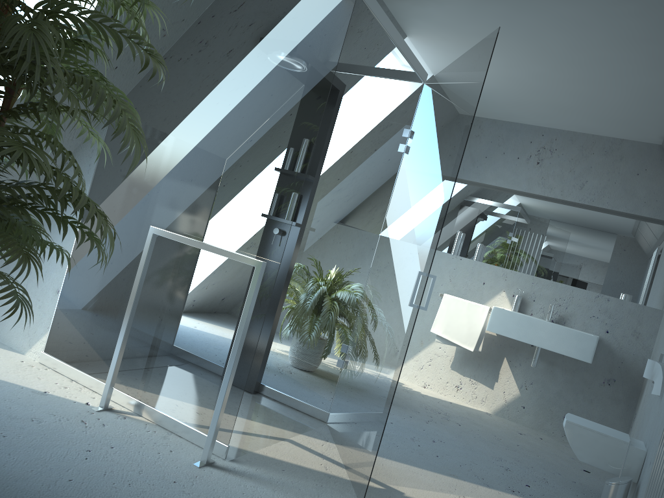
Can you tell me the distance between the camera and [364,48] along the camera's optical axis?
12.2 feet

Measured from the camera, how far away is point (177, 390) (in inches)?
102

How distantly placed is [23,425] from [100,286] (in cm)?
80

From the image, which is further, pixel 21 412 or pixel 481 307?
pixel 481 307

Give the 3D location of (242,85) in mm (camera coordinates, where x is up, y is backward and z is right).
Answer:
(750, -2635, -409)

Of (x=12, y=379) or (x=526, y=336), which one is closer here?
(x=12, y=379)

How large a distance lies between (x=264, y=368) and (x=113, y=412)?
3.60 feet

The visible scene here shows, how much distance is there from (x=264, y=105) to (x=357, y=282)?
4.07 feet

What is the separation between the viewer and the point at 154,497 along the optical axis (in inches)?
77.8

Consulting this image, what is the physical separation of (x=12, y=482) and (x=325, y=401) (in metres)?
1.83

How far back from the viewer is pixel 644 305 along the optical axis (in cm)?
451

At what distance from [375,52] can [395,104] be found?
631mm

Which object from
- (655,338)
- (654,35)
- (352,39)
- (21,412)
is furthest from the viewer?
(655,338)

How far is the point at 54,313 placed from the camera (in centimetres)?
298

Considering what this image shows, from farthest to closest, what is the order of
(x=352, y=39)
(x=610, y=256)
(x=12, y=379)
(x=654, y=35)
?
(x=610, y=256), (x=352, y=39), (x=654, y=35), (x=12, y=379)

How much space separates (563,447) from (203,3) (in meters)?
3.99

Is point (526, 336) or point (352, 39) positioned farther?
point (526, 336)

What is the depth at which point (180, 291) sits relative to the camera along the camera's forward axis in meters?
2.65

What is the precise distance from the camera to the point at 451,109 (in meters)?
2.67

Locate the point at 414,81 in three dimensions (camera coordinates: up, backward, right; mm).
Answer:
(980, -3360, 479)

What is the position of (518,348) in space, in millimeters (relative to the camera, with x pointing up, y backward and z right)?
(-842, -4866, 1577)

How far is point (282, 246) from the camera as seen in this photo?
2.45 meters

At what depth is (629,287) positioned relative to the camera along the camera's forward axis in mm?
4674
